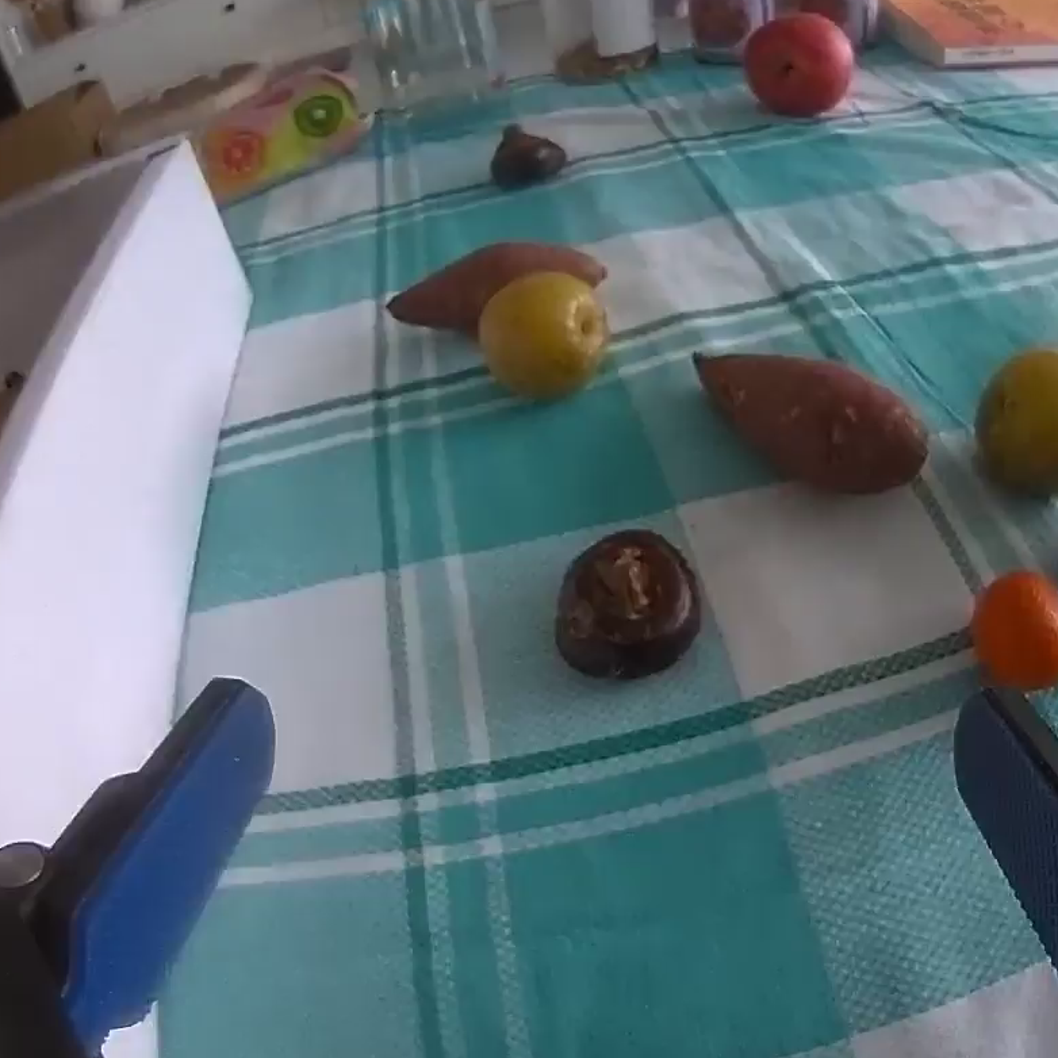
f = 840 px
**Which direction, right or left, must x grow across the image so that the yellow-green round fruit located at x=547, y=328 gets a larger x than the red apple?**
left

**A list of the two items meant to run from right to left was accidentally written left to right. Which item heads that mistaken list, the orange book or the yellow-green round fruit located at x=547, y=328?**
the yellow-green round fruit

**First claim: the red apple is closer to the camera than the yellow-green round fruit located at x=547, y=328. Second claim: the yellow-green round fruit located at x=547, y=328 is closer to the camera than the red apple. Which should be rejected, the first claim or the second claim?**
the first claim

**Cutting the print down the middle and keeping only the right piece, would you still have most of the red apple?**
yes

